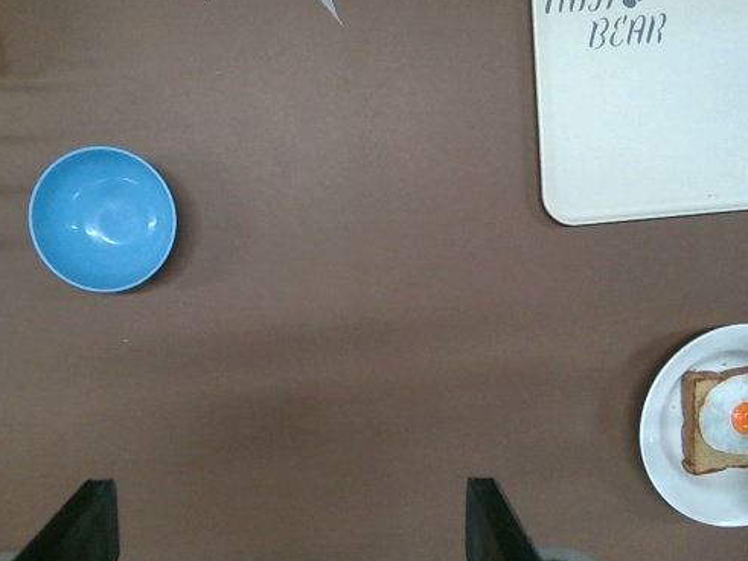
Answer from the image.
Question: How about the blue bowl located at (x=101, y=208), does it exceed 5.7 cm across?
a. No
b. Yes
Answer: b. Yes

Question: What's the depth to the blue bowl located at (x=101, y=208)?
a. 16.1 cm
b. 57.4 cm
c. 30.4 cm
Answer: b. 57.4 cm

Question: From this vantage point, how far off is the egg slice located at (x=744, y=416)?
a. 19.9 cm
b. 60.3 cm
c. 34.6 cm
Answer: b. 60.3 cm

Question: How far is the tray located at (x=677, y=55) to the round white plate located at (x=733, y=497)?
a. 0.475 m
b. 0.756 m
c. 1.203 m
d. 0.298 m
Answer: a. 0.475 m

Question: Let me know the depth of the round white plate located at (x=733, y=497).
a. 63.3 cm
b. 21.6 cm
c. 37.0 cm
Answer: a. 63.3 cm

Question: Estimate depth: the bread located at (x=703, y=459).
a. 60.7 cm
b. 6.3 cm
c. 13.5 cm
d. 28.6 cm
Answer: a. 60.7 cm

